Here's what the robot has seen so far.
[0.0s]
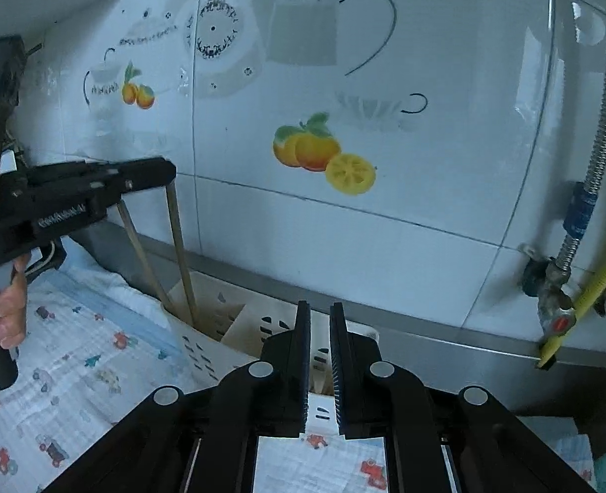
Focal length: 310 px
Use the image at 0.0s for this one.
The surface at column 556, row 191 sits 197 millimeters from the camera.
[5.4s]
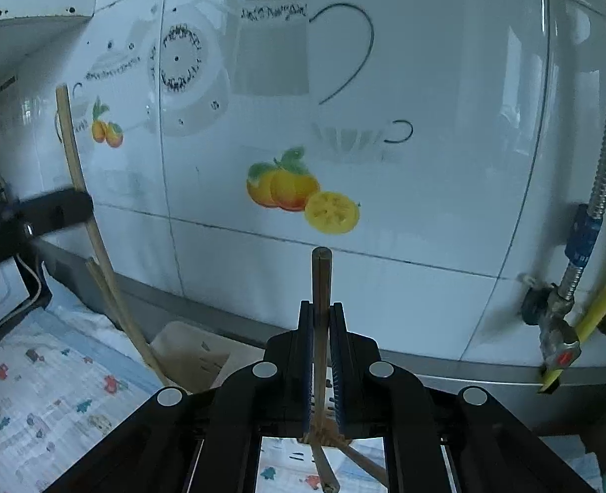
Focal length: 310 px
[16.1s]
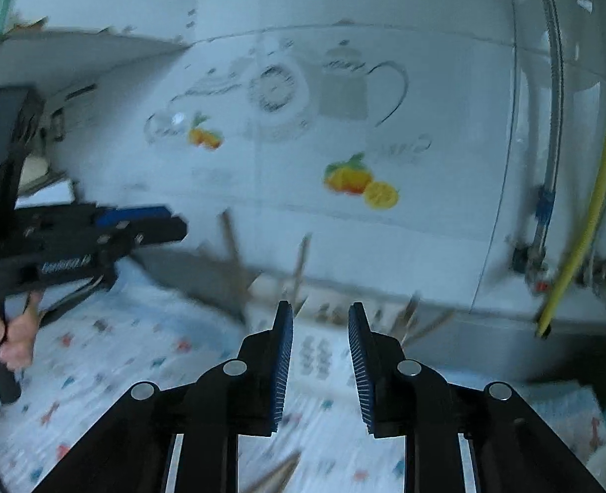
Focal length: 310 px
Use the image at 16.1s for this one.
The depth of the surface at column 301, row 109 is 364 millimeters.
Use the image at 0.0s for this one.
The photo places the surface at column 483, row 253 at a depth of 253 millimeters.
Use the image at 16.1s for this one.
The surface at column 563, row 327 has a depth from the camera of 317 millimeters.
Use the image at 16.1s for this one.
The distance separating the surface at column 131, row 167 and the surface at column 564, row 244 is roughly 728 millimeters.
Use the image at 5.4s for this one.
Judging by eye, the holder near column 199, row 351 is 282 millimeters from the camera.
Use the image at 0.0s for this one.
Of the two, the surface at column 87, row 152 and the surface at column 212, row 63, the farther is the surface at column 87, row 152.
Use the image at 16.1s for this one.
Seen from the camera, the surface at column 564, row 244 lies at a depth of 296 millimeters.
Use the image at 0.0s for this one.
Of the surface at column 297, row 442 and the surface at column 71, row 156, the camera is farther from the surface at column 71, row 156.
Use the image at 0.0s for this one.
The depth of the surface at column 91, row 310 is 409 millimeters.
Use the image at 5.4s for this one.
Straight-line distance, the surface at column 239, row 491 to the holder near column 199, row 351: 262 millimeters.
